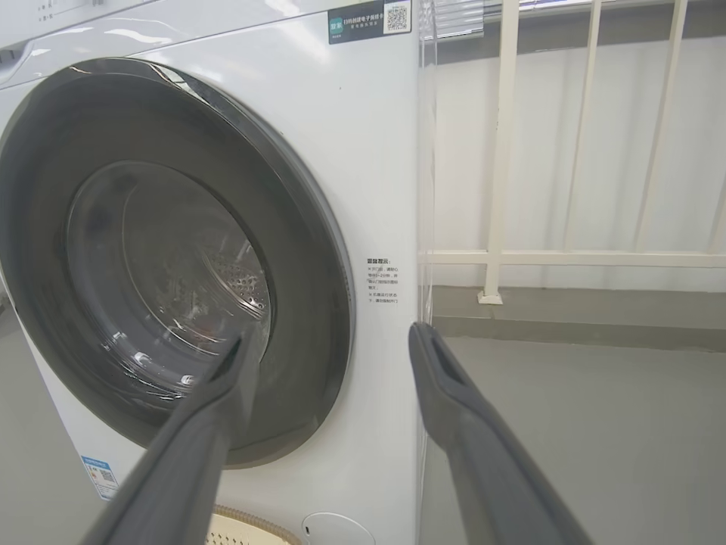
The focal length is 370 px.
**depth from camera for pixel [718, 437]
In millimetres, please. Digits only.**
728

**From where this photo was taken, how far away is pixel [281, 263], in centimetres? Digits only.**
33.6

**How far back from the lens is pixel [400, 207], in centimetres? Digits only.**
32.9

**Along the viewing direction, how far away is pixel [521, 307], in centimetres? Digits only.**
115.7

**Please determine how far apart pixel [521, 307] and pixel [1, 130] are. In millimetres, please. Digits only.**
1219

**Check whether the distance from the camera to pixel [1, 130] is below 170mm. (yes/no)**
No

